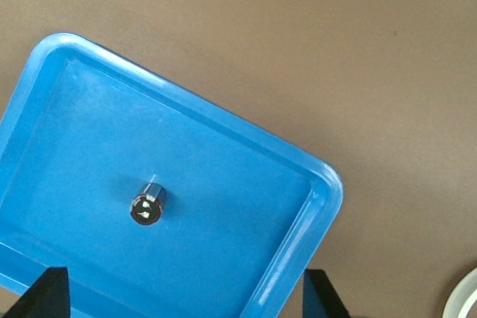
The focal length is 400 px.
Q1. Quick one: fingertip distance to the blue tray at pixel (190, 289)? Reply in plain English.
A1. Approximately 29.0cm.

